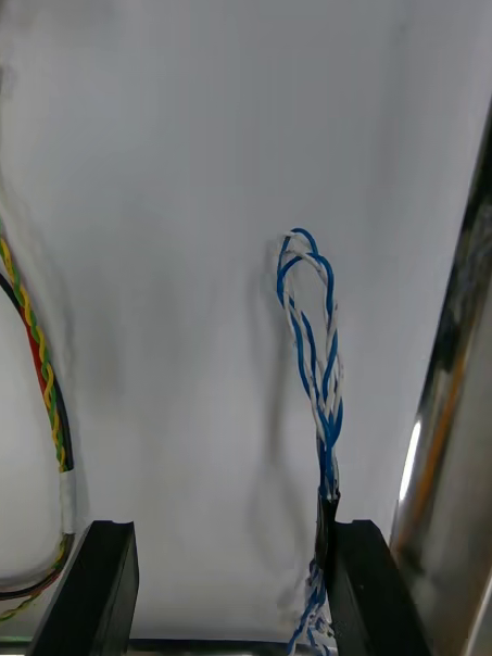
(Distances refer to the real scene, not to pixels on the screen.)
Any idea how far the point at 479,97 is from the point at 65,105?
9.4 centimeters.
Give the depth of the point at 451,241 relative to the camera.
11.1 centimeters.
Depth estimate for the point at 383,276, please.
11.3 centimeters.
For this image, determine the depth of the point at 355,565.
8.7 centimeters.
